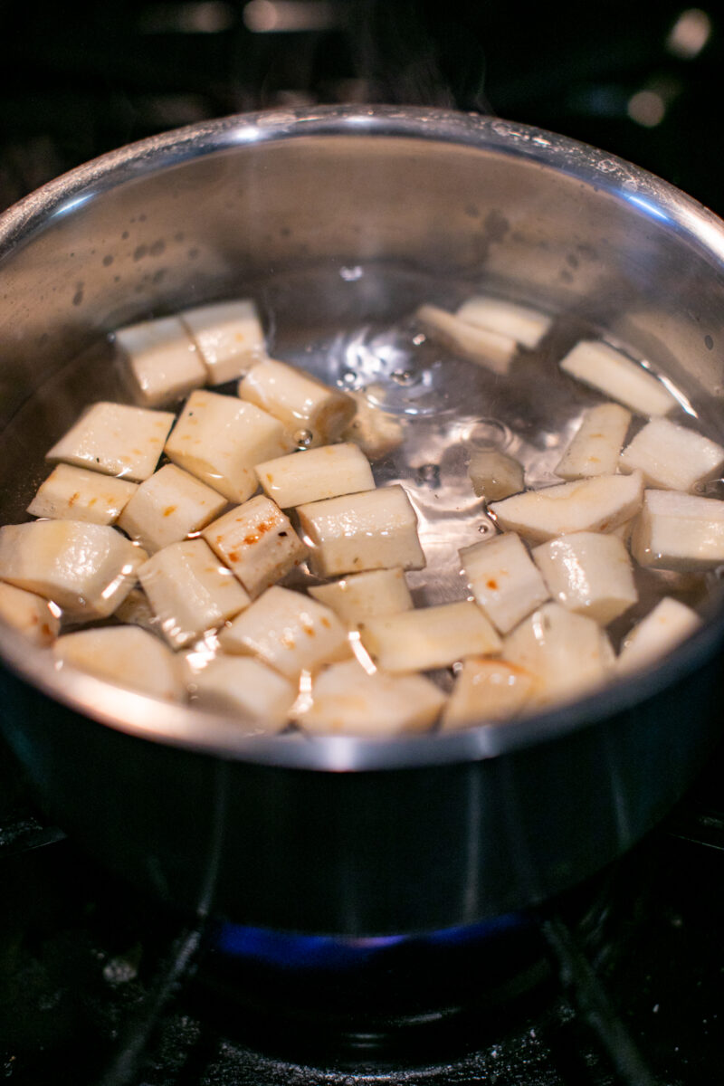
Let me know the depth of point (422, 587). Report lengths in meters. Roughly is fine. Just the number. 0.33
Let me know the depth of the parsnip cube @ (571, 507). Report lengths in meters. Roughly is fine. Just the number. 0.33
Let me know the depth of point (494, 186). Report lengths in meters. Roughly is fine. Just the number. 0.38
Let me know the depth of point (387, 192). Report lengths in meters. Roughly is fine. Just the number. 0.39
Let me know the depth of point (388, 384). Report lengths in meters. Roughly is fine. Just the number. 0.38
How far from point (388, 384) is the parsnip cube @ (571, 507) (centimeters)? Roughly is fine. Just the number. 7
